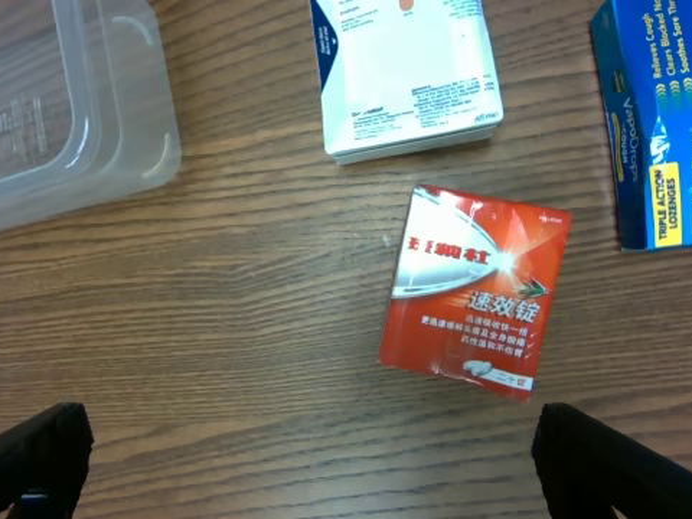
Of the surface at x=447, y=462 and the red box located at x=475, y=294, which one is farther from the camera?
Answer:
The surface at x=447, y=462, I'd say.
I need the actual distance from the red box located at x=475, y=294 to the blue box located at x=684, y=123, not the on-screen one. Use inches.
Answer:
I get 4.2in.
Does the surface at x=64, y=289 lie farther from the camera than the blue box located at x=684, y=123? Return a boolean.
Answer:
true
Distance from camera to the surface at x=147, y=245 minus distance to the white box located at x=404, y=65: what is it? Use inches.
Answer:
Just about 2.5in.
Could you tell me how far apart the surface at x=450, y=69 and the white box located at x=404, y=65 really are? Use inches.
Answer:
Approximately 0.8in.
